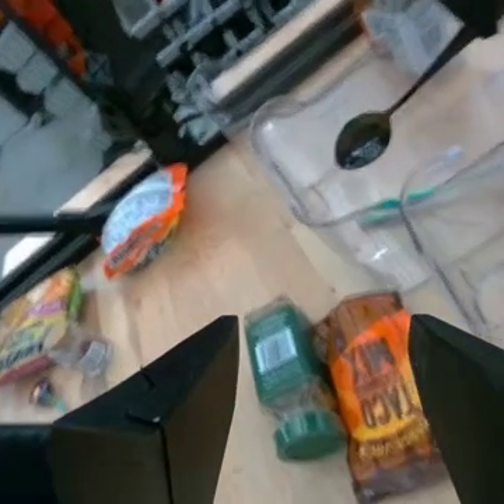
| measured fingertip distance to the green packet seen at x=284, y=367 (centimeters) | 20 |
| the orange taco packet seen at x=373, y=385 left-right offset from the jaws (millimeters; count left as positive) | -48 |
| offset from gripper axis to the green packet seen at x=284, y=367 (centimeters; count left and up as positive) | 1, -12 |
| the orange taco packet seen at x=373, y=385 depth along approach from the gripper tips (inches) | 6 |
